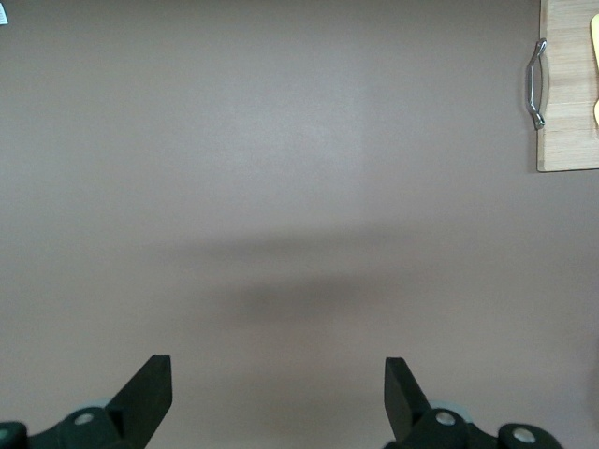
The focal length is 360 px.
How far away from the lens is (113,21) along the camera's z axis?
1.578ft

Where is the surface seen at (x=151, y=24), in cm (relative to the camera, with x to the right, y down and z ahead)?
(-20.3, -27.4, 48.2)

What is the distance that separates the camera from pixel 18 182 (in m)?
0.508

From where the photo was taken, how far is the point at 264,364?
1.811 ft

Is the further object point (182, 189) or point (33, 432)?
point (33, 432)

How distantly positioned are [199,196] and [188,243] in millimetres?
70

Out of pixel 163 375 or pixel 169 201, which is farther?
pixel 169 201

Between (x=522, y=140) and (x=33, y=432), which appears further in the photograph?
(x=33, y=432)

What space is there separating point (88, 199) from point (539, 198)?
2.134 feet

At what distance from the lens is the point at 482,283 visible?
1.772 ft

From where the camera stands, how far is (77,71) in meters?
0.489

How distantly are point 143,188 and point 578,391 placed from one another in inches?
28.83

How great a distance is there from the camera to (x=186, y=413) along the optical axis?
0.561 m

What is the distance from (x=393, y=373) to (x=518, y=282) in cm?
50.0

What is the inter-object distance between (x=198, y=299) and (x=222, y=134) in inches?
9.55

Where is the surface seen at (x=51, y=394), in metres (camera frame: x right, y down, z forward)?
(-0.387, 0.255, 0.554)

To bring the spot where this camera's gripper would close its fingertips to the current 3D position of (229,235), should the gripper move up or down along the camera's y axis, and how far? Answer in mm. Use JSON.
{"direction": "up", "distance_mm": 53}

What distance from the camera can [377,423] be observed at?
0.569 meters

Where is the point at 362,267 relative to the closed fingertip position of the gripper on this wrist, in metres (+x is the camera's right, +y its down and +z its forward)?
(0.099, -0.006, 0.369)

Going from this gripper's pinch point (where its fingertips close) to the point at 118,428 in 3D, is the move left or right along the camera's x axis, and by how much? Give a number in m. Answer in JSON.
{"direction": "left", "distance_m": 0.047}

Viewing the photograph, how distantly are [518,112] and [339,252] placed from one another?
320 mm

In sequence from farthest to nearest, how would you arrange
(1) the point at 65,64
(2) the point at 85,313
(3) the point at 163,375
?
(2) the point at 85,313, (1) the point at 65,64, (3) the point at 163,375

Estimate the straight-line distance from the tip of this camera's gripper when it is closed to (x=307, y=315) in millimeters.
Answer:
385

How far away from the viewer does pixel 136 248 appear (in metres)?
0.524

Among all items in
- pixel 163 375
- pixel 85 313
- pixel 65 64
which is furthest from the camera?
pixel 85 313

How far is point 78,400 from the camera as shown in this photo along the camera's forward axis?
0.556 metres

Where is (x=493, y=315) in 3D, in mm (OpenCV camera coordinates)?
(290, 132, 547)
